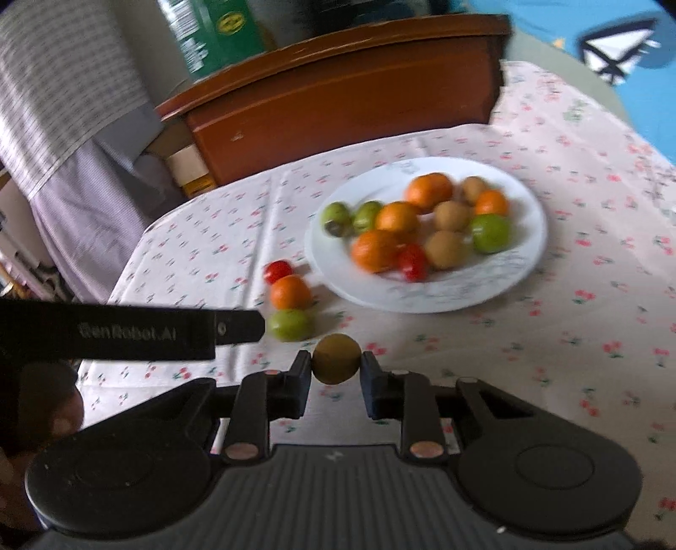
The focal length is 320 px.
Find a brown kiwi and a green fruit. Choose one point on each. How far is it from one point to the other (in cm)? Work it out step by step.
Brown kiwi: pixel (336, 358), depth ≈ 13.4 cm
Green fruit: pixel (291, 325), depth ≈ 20.8 cm
Difference across the image ≈ 3.0 cm
Depth difference = 20.8 - 13.4 = 7.4 cm
Distance = √(difference across the image² + depth difference²) = √(3.0² + 7.4²) = 8.0 cm
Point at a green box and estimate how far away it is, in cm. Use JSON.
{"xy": [215, 34], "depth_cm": 27.5}
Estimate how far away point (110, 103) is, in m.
0.43
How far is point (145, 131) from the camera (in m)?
0.53
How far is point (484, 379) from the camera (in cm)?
15.8
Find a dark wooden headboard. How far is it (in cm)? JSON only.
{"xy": [346, 93], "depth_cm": 35.2}
